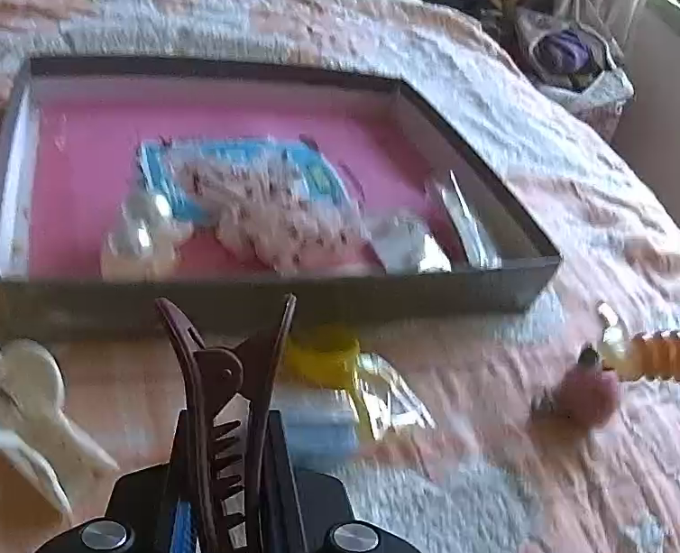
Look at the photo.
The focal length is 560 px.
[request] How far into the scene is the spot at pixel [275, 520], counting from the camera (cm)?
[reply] Approximately 8.3 cm.
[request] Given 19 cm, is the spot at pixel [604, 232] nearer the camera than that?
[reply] No.
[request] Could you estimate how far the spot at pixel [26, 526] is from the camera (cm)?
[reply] Approximately 15.6 cm.
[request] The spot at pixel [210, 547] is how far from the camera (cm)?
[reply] Approximately 8.9 cm.
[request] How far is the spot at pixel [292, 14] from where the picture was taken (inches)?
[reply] Approximately 24.3 in.
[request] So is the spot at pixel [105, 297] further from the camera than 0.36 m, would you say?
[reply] No.
